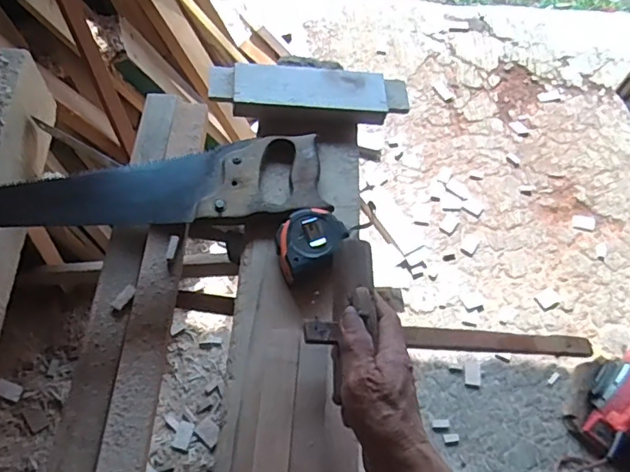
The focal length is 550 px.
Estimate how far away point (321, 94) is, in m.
0.733
